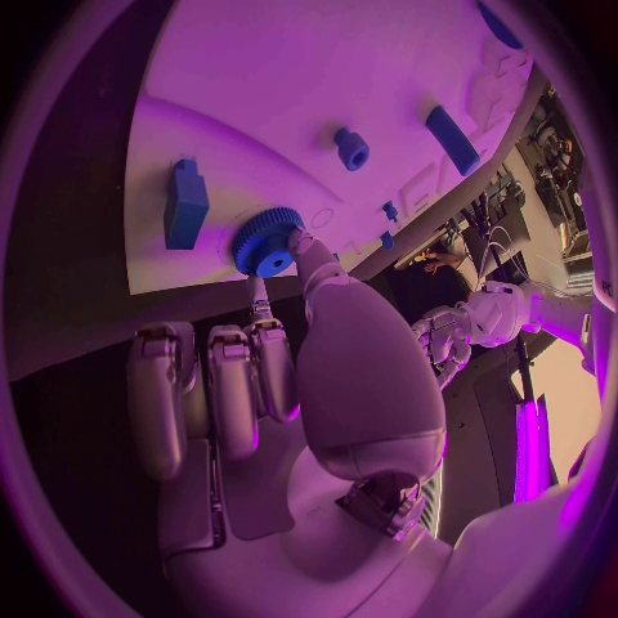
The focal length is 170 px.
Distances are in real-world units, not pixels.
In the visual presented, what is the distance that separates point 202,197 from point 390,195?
0.191 meters

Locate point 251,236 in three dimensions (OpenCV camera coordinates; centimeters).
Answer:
(-3.6, -4.0, 10.9)

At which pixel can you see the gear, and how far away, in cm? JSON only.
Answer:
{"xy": [268, 241], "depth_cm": 12.0}

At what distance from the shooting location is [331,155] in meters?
0.078

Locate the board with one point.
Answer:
[322, 66]

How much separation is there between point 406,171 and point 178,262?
208mm

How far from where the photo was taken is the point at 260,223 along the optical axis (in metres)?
0.108

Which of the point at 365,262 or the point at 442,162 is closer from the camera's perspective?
the point at 442,162

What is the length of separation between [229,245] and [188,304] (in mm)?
84

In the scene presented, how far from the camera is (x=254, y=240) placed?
113mm

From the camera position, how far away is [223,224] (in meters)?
0.098

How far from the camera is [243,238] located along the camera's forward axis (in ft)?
0.363

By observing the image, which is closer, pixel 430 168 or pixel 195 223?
pixel 195 223

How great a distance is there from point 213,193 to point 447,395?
10.758 ft

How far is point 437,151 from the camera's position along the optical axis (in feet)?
0.387

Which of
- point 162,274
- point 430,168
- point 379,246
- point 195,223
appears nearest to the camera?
point 195,223

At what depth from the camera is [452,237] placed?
3.694 feet

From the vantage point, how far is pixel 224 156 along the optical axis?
0.062 metres

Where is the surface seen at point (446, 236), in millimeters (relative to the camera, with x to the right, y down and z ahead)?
(1303, -545, 1229)
